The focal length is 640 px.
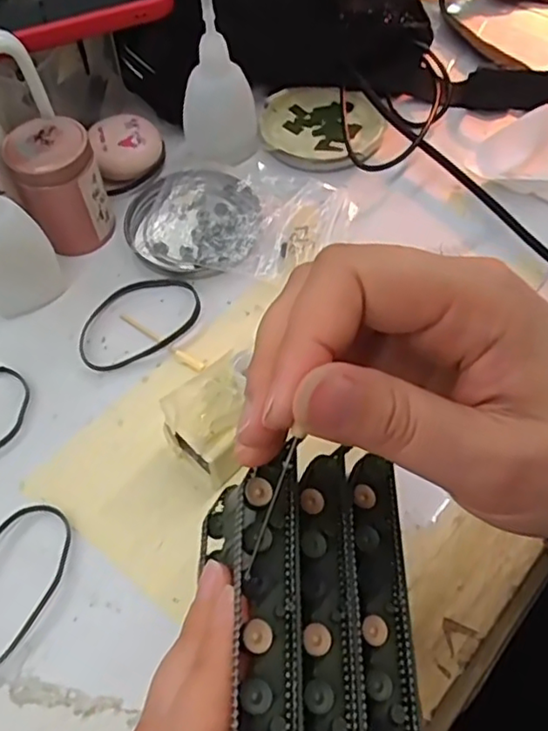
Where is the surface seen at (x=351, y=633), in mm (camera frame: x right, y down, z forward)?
(21, 72, 173)

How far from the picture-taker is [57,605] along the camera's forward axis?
27.1 cm

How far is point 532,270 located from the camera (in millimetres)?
353

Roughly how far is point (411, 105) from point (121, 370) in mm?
267

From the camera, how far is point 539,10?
0.48 meters

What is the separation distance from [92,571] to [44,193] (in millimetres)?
196

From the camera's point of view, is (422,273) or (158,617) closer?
(422,273)

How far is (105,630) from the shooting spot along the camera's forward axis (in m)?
0.27

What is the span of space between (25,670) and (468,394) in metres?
0.21

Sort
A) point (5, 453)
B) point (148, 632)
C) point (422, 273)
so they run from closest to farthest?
point (422, 273) → point (148, 632) → point (5, 453)

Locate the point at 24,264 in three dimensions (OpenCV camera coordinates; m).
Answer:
(-0.129, -0.052, 0.325)

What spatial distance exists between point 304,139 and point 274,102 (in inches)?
1.51

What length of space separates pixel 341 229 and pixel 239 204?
63 millimetres

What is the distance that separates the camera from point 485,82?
41.9 centimetres

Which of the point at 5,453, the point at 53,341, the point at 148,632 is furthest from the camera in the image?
the point at 53,341

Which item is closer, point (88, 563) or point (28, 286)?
point (88, 563)

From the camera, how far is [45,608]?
0.27 metres

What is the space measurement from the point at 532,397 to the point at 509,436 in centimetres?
1.2

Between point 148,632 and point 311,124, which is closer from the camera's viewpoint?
point 148,632

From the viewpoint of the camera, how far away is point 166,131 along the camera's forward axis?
415mm

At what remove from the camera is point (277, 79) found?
0.42 metres

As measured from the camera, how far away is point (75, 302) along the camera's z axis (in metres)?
0.35

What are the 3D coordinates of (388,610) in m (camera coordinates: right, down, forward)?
(0.032, 0.070, 0.183)
